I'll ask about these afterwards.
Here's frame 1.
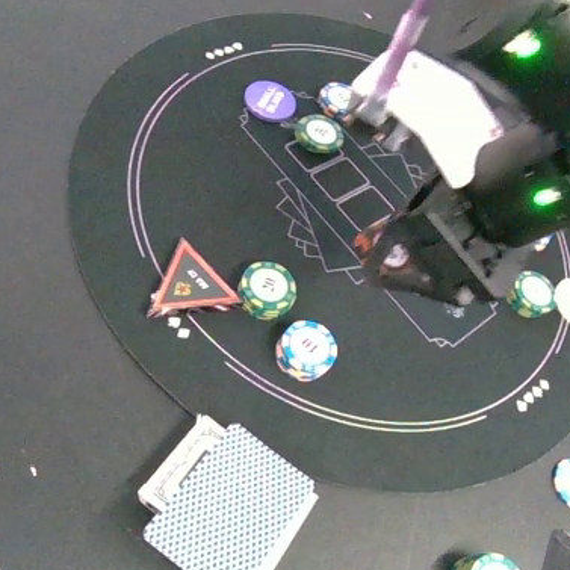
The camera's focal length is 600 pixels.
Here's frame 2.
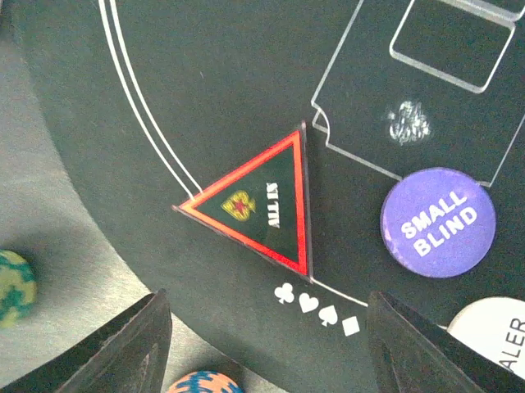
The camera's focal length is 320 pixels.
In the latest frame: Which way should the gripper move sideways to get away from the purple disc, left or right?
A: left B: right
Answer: A
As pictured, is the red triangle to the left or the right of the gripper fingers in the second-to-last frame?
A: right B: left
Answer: B
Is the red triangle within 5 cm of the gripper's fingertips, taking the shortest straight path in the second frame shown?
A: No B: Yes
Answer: A
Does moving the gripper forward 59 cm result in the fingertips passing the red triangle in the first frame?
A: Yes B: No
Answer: A
